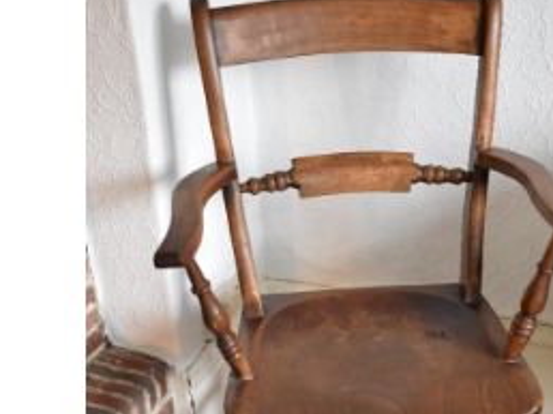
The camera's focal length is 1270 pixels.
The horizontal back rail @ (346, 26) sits 1.80m from the camera.
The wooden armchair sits 1.80m from the camera.
